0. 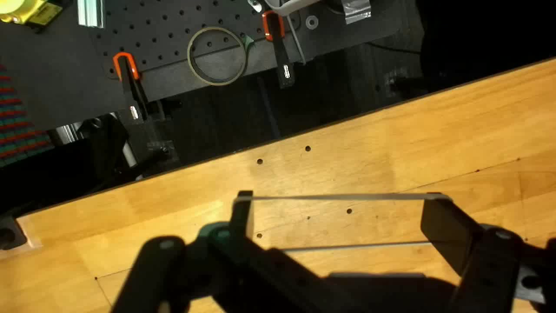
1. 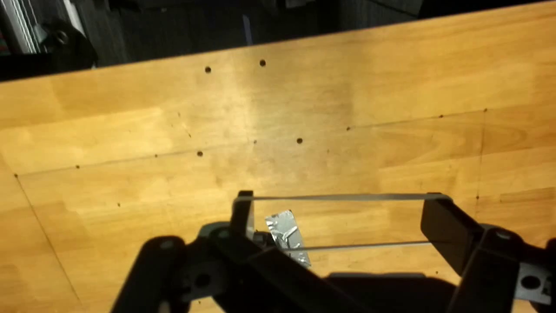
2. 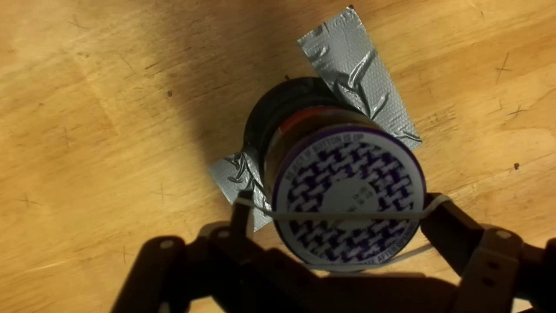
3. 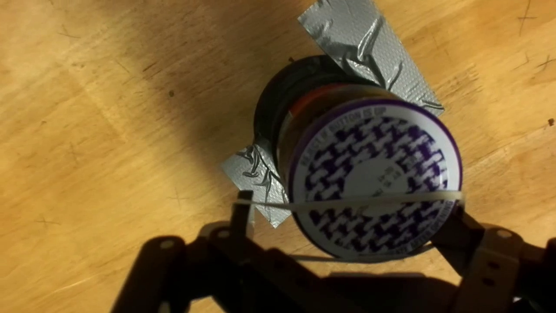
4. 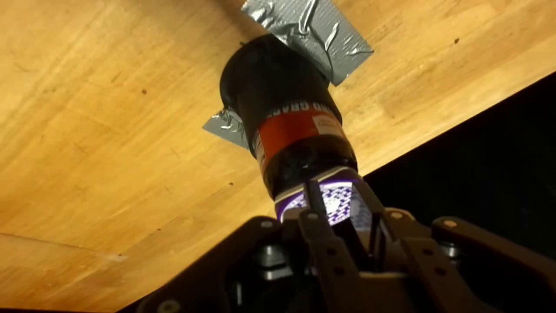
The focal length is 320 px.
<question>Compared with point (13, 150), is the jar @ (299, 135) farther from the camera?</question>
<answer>No</answer>
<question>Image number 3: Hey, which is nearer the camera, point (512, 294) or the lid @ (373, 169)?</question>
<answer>Point (512, 294)</answer>
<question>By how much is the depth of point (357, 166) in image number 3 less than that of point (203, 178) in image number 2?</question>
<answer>152 millimeters</answer>
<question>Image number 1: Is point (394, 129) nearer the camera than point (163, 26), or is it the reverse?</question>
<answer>Point (394, 129)</answer>
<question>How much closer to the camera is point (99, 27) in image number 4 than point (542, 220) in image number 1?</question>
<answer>343 millimeters</answer>
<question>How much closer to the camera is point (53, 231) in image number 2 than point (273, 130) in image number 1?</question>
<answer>224 millimeters</answer>
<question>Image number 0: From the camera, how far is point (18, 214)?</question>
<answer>553 millimeters</answer>
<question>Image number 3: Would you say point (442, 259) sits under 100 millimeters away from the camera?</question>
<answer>No</answer>
